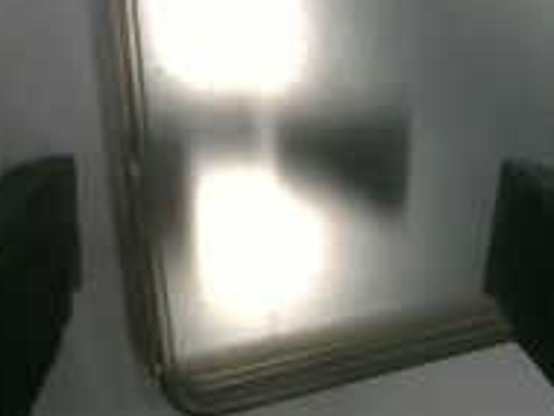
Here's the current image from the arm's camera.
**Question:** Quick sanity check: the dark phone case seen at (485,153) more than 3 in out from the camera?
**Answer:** yes

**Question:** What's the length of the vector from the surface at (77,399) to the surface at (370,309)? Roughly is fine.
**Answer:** Looks like 6 cm.

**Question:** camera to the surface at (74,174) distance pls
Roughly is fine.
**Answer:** Approximately 10 cm.

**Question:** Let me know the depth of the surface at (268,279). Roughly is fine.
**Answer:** Around 12 cm.

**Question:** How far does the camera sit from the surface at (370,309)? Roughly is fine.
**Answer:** The camera is 13 cm from the surface at (370,309).

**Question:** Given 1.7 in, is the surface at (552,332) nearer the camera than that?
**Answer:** no

